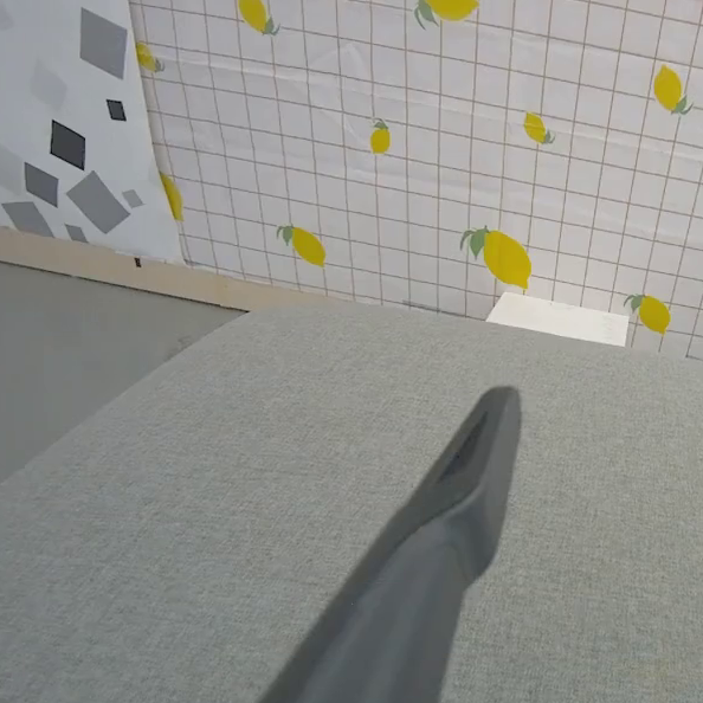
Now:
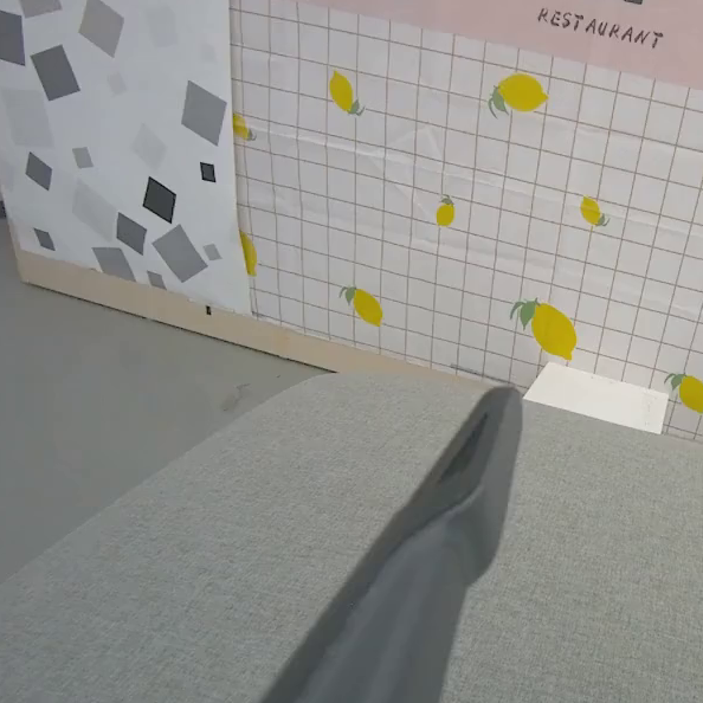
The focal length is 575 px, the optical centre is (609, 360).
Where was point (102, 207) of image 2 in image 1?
[6, 158]
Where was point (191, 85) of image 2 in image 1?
[85, 13]
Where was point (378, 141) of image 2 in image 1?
[298, 63]
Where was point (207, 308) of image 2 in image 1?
[136, 260]
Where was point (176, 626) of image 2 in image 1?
[125, 556]
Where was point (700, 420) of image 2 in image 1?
[661, 340]
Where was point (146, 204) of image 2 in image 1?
[53, 150]
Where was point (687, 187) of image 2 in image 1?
[633, 97]
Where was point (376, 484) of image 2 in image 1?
[327, 406]
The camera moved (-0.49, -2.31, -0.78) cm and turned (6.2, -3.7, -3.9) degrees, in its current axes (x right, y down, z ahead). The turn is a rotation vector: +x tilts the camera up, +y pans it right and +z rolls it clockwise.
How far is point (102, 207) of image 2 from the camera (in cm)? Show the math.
Match in image 1: (6, 158)
Lens distortion: too large to triangulate
Depth ~ 106.1 cm
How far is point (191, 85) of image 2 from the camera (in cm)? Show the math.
Match in image 1: (85, 13)
Lens distortion: too large to triangulate
Depth ~ 91.5 cm
